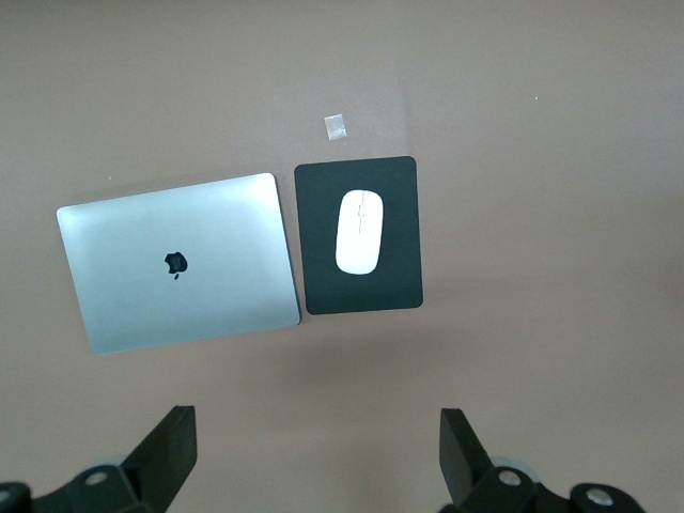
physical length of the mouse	114 millimetres
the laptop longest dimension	304 millimetres
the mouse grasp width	58 millimetres
